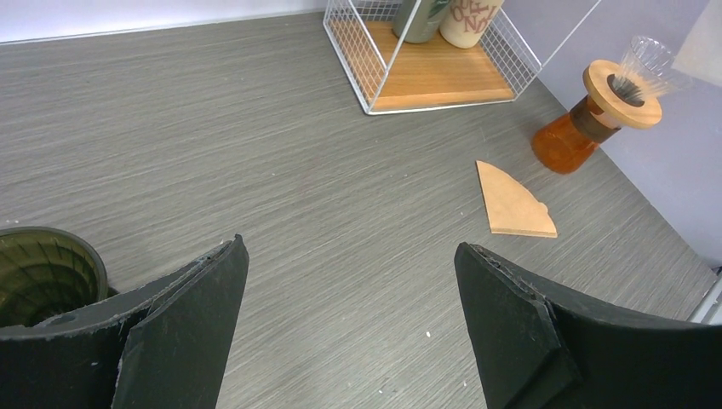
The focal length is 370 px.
Operator: What is the depth value of the point at (443, 377)?
Robot: roughly 0.383 m
Operator: Tell me how far it is between the point at (34, 106) and the point at (713, 157).
Robot: roughly 0.944 m
Operator: How distant is the point at (256, 148) from the point at (514, 123)?
Robot: roughly 0.436 m
